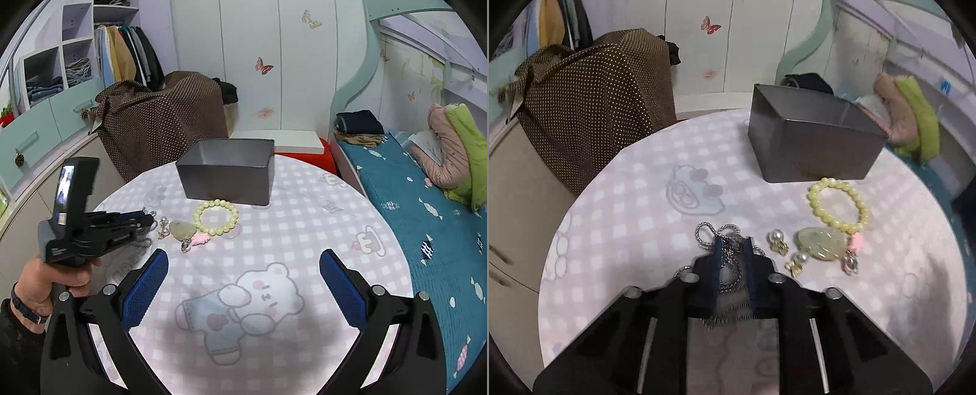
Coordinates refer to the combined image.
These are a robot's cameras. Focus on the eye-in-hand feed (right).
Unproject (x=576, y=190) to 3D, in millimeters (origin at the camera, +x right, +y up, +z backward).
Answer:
(-678, 20, -601)

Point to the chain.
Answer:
(731, 265)

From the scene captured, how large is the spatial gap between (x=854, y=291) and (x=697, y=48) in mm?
1304

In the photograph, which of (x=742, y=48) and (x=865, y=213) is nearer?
(x=865, y=213)

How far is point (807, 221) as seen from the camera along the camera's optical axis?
0.152 m

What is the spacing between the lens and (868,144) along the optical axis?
151mm

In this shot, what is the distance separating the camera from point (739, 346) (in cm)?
8.7

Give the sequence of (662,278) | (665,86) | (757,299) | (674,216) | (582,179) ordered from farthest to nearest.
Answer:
(665,86) > (582,179) > (674,216) > (662,278) > (757,299)

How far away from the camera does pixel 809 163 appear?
165 millimetres

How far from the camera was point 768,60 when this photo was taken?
1.033 metres

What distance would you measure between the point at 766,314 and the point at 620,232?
127 mm

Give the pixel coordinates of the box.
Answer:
(811, 151)

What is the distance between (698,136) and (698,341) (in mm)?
212

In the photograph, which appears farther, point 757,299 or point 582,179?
point 582,179

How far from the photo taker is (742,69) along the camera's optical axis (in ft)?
3.489

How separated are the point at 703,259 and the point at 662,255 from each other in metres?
0.047

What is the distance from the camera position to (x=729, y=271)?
121 mm

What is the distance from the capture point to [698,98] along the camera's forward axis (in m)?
1.072

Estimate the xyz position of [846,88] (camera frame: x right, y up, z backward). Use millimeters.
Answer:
(1007, 952, -1241)
